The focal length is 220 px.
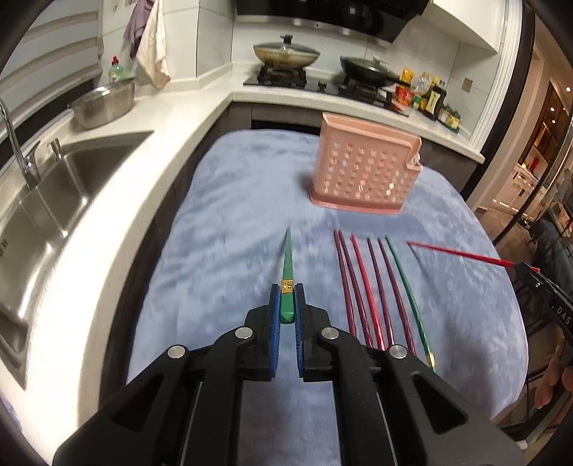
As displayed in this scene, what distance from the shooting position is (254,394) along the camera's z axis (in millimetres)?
177

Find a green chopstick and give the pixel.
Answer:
(287, 265)

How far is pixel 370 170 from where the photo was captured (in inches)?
12.53

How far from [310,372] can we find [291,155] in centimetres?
47.8

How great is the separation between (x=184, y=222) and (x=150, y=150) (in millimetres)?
184

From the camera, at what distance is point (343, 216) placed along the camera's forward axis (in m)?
0.363

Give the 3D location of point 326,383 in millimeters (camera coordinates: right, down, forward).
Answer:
(42, 160, 192)

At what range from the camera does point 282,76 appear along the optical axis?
2.788 feet

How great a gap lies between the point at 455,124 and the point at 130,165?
1.535 metres

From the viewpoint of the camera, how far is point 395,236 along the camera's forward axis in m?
0.344

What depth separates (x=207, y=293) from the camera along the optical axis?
24.1cm

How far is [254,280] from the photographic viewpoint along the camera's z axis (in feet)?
0.865

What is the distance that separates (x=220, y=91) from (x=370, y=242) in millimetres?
727

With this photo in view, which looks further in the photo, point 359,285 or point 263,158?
point 263,158

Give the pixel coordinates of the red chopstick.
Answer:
(462,254)

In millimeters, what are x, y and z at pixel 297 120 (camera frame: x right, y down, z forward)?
(41, -439, 784)

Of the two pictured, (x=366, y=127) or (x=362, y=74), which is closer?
(x=366, y=127)

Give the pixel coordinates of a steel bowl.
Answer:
(104, 104)

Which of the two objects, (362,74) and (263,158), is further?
(362,74)

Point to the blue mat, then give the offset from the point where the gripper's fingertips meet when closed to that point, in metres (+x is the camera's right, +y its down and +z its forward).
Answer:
(233, 215), offset (-0.083, -0.062, 0.205)

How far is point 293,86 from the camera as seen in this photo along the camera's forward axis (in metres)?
0.775

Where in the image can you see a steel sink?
[43,200]

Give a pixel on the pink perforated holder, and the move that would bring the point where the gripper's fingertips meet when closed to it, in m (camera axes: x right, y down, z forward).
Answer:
(365, 172), offset (0.124, -0.129, 0.190)
